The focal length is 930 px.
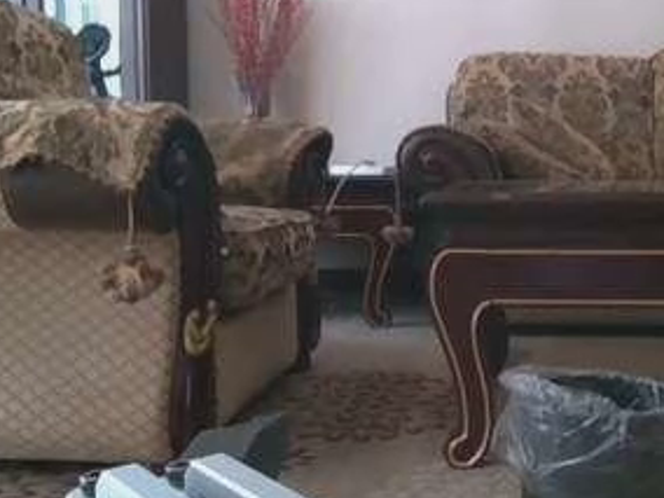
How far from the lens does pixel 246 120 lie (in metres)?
2.458

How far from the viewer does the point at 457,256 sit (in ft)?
5.351

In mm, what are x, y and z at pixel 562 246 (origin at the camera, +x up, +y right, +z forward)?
(3, 405, 1584)

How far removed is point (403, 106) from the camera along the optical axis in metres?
3.714

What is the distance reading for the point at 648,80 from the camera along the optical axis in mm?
3256

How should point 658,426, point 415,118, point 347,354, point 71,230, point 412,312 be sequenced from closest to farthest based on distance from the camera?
point 658,426
point 71,230
point 347,354
point 412,312
point 415,118

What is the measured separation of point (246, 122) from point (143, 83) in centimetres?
120.0

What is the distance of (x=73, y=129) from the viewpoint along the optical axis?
1.453 m

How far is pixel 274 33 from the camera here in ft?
12.185

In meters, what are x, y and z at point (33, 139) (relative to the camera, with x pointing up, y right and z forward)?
(0.166, -0.443, 1.446)

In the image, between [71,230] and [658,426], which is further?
[71,230]

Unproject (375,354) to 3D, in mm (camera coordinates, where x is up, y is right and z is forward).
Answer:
(-298, 128, 2629)

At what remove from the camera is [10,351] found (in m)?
1.642

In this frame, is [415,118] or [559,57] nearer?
[559,57]

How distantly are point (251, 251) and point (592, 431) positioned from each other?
891mm

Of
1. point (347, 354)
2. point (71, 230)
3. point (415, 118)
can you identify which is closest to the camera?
point (71, 230)

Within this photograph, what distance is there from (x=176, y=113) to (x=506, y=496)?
82.8 cm

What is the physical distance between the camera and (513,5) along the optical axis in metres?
3.579

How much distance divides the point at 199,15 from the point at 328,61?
0.574 m

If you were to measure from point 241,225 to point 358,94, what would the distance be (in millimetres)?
2019

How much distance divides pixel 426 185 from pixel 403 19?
1.165 metres

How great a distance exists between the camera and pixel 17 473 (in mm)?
1734
